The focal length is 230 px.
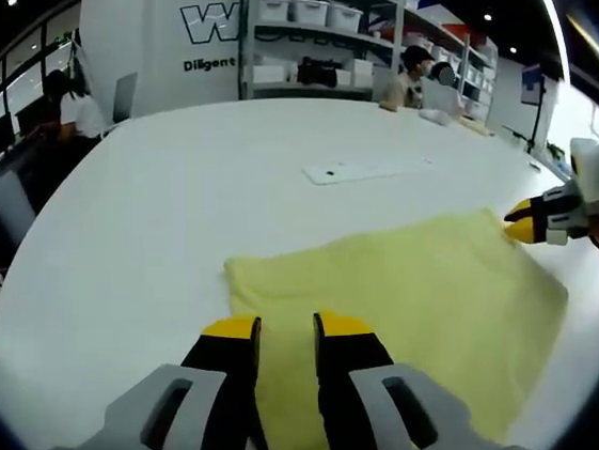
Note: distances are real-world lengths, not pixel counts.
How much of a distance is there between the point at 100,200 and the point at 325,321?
31.8 cm

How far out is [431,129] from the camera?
62.4 centimetres

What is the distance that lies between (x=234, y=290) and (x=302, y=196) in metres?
0.138

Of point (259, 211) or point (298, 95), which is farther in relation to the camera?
point (298, 95)

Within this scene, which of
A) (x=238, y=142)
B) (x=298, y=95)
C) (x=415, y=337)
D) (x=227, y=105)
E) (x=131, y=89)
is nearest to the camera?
(x=415, y=337)

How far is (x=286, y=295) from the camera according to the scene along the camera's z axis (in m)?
0.149

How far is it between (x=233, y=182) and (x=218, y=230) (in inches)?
3.43

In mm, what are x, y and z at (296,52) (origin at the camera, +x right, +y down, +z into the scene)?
(-12, -1877, 1971)

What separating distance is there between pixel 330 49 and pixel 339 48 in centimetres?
12.3

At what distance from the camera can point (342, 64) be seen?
223.1 cm

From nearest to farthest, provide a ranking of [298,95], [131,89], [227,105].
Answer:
[227,105]
[131,89]
[298,95]

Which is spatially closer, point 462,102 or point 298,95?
point 298,95

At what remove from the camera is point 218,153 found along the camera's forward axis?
333 mm

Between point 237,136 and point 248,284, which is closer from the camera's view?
point 248,284

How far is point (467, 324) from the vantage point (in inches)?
5.03

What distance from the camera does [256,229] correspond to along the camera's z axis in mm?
206

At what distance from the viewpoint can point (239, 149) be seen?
1.135ft

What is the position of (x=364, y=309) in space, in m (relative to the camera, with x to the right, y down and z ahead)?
(0.045, 0.058, 0.143)

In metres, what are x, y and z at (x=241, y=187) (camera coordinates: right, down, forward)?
(-0.067, -0.044, 0.258)

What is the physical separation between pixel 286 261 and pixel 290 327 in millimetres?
56

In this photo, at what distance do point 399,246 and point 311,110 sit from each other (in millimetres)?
545

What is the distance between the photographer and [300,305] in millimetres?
144

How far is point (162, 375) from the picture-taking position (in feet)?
0.171
